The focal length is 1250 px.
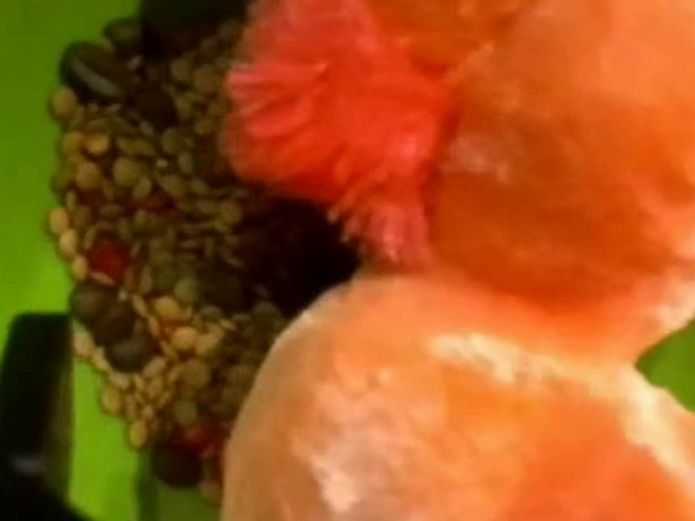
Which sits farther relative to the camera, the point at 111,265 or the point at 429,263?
the point at 111,265

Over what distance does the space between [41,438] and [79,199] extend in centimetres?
11.7

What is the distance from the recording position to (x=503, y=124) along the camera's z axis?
179 mm

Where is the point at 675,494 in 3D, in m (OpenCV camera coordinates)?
(0.046, 0.033, 0.186)

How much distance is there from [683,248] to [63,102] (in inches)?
4.50

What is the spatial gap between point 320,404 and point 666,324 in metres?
0.05

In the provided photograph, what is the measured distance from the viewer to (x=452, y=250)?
0.19 metres

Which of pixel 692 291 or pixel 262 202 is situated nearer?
pixel 692 291

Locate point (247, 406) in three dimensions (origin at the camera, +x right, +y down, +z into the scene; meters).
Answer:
(-0.017, 0.024, 0.209)

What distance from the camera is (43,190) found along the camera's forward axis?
0.23m

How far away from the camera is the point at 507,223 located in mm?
187

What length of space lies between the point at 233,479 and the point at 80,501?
0.126 ft

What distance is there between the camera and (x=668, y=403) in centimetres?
20.3

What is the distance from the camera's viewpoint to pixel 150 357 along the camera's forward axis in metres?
0.24

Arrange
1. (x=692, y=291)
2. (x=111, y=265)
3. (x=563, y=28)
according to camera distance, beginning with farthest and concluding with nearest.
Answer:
(x=111, y=265) > (x=692, y=291) > (x=563, y=28)

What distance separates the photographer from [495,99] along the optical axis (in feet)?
0.59

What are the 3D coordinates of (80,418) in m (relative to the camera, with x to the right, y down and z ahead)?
(-0.051, 0.030, 0.234)

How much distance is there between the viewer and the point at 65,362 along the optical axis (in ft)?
0.46

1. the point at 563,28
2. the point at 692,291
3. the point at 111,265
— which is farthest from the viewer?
the point at 111,265

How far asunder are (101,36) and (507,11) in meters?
0.09

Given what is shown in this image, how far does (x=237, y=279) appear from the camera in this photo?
0.796ft
